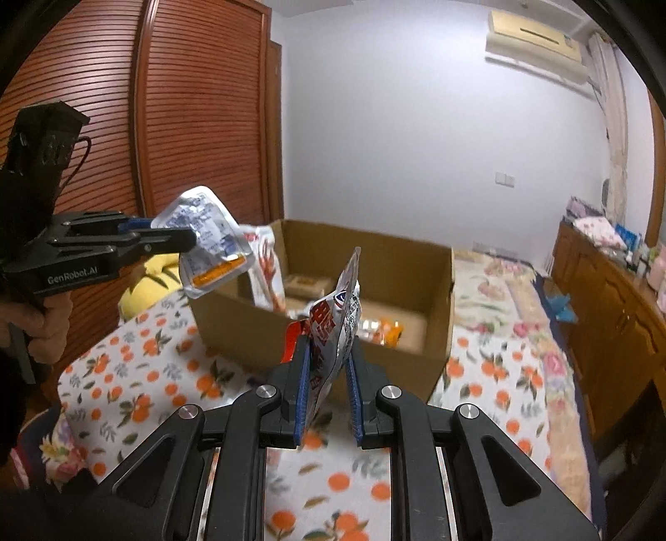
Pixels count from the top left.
The z-distance from the camera to the surface at column 286, row 217 is 2.51 metres.
Between the surface at column 383, row 128 and the surface at column 303, row 147, the nearer to the camera turns out to be the surface at column 383, row 128.
The surface at column 356, row 161 has a depth from the camera of 1.97 metres.
Of the surface at column 349, row 103 and the surface at column 336, row 230, the one sitting further away is the surface at column 349, row 103.
The distance between the camera and the surface at column 374, row 452 comes out to 0.21 metres.
A straight line from the surface at column 336, row 230 to the surface at column 303, row 147 would be 2.00 metres long.
